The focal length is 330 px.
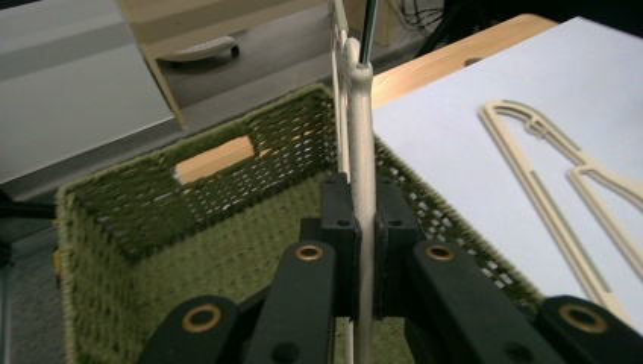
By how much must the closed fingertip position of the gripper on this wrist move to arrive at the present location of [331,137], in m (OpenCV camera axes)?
(0.001, -0.058, 0.257)

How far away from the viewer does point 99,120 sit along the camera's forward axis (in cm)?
125.6

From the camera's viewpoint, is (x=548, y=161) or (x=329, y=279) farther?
(x=548, y=161)

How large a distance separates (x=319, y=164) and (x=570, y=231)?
286 mm

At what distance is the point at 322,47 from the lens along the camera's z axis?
1.834m

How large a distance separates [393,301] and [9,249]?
1.469m

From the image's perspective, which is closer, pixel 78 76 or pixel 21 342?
pixel 21 342

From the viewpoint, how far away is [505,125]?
1.511ft

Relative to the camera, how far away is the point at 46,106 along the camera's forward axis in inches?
44.56

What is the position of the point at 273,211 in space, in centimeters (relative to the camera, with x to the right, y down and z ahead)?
(-5.6, 3.4, 38.3)

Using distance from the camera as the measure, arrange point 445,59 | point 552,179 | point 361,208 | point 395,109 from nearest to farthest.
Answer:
point 361,208
point 552,179
point 395,109
point 445,59

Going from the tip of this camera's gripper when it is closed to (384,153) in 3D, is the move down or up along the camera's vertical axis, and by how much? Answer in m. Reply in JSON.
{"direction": "up", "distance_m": 0.031}

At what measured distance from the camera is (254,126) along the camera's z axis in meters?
0.328

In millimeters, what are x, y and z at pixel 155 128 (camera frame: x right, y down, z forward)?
(-710, -230, 1396)

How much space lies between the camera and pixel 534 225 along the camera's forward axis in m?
0.355

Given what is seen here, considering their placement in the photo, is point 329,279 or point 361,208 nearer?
point 329,279

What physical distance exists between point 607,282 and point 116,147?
5.115 feet

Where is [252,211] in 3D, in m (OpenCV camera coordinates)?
(-0.081, 0.034, 0.384)

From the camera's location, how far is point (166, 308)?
1.043ft

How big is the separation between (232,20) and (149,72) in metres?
0.387

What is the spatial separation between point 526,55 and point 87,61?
1297 mm

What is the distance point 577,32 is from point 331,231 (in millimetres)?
767

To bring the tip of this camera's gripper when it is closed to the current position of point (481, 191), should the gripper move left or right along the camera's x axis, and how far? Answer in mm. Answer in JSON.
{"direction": "right", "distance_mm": 179}

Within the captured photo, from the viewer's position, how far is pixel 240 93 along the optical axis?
1.610m

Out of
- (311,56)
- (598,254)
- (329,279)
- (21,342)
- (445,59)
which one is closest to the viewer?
(329,279)

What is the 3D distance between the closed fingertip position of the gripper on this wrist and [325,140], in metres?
0.280

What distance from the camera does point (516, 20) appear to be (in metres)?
0.693
